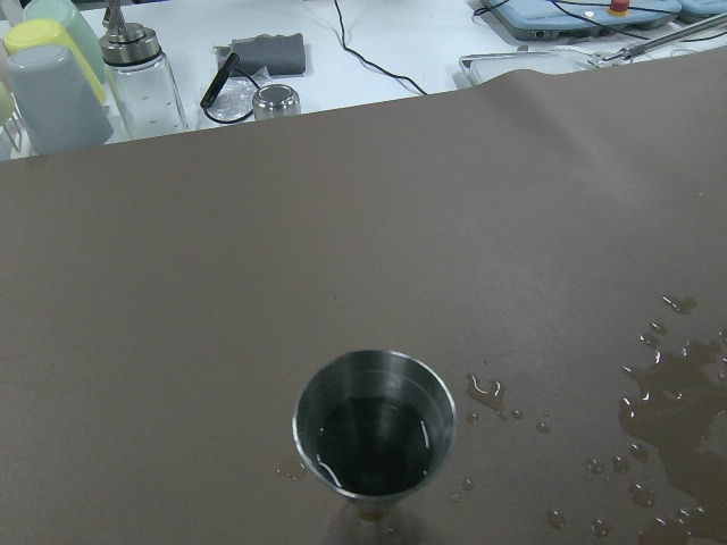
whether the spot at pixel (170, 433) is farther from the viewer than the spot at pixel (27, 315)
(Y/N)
N.
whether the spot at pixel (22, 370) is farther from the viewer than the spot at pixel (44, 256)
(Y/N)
N.
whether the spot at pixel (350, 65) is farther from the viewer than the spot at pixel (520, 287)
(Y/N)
Y.
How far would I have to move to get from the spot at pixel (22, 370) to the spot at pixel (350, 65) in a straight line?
65.2 cm.
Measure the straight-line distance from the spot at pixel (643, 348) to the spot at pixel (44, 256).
39.3 cm.
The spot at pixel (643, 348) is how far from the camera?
30.7 cm.
